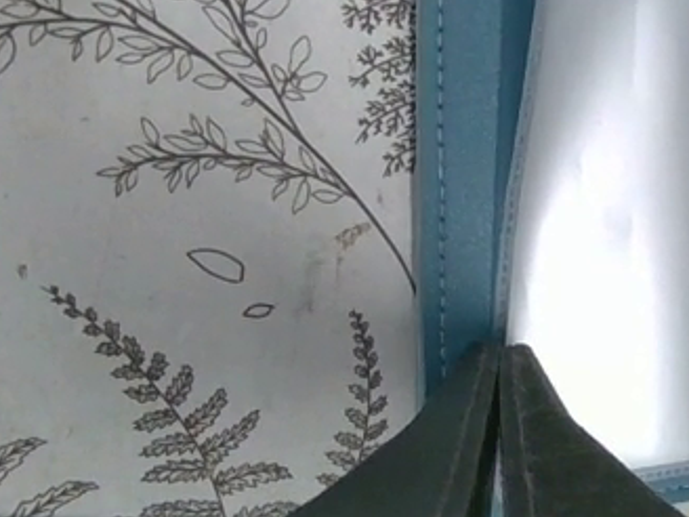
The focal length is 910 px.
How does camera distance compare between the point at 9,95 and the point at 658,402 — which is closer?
the point at 9,95

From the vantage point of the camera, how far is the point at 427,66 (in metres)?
0.14

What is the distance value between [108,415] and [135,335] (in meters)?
0.01

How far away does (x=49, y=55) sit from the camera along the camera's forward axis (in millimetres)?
129

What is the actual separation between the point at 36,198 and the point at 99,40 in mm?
23

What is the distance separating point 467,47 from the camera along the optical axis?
0.14m

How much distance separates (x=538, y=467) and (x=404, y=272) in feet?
0.20

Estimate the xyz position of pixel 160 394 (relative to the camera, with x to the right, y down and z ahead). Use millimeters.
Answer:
(-26, 20, 139)

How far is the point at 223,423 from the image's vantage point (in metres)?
0.14

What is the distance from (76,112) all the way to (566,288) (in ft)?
0.26

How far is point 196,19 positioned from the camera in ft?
0.44

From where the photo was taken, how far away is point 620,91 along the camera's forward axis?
0.15m

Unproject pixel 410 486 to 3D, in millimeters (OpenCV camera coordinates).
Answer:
(7, 22, 87)

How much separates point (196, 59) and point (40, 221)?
0.03 m

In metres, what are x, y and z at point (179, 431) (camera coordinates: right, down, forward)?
(-0.023, 0.026, 0.140)

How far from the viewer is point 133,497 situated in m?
0.14

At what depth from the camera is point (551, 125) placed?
0.476ft

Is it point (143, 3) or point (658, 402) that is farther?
point (658, 402)

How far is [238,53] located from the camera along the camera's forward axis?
135 millimetres
